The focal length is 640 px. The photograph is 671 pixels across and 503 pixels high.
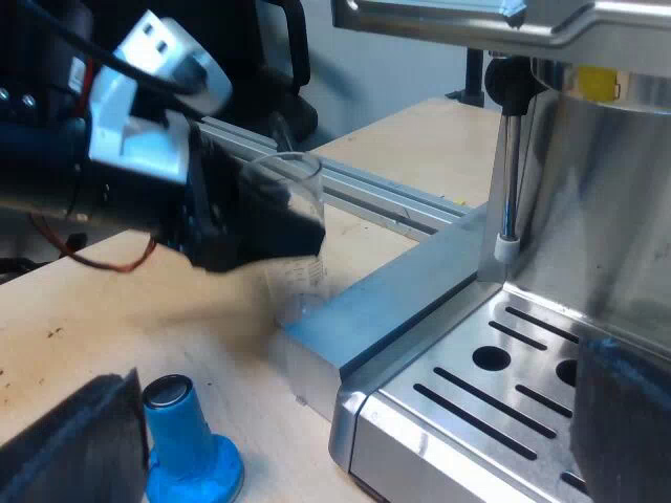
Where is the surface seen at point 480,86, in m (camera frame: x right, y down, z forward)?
(0.211, -0.274, 1.000)

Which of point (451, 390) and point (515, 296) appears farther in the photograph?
point (515, 296)

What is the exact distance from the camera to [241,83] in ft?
5.78

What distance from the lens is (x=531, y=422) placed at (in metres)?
0.29

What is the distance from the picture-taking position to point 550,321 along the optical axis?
13.68 inches

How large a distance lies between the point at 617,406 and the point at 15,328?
483 mm

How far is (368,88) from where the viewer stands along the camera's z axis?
1.73m

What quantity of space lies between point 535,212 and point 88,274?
37.4cm

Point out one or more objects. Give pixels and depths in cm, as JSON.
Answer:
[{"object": "slotted steel drip tray", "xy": [493, 399], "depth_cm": 30.3}, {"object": "steam wand", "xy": [509, 179], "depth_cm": 33.2}, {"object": "blue tamper", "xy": [184, 452], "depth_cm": 31.7}]

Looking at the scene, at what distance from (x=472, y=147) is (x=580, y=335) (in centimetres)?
38.5

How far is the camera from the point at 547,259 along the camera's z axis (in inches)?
13.70

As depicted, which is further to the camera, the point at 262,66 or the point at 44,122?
the point at 262,66

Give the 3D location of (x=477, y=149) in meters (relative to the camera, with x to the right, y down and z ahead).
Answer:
(0.141, -0.121, 0.681)

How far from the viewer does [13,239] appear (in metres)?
2.17

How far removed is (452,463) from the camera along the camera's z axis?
27.8cm

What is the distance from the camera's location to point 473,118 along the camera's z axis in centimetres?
75.2

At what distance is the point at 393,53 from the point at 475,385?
4.627 feet

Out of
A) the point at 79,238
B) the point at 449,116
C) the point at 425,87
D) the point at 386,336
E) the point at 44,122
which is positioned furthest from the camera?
the point at 79,238
